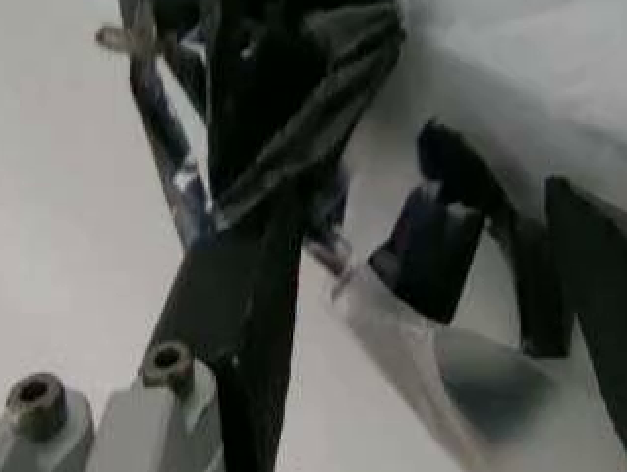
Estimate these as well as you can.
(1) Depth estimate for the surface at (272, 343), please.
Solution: I'd estimate 10.8 cm.
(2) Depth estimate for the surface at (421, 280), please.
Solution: I'd estimate 13.7 cm.
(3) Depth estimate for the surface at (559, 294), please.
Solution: I'd estimate 14.1 cm.
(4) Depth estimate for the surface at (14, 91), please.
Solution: I'd estimate 21.6 cm.
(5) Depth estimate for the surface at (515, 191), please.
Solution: I'd estimate 13.9 cm.
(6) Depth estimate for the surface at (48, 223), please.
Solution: I'd estimate 24.7 cm.
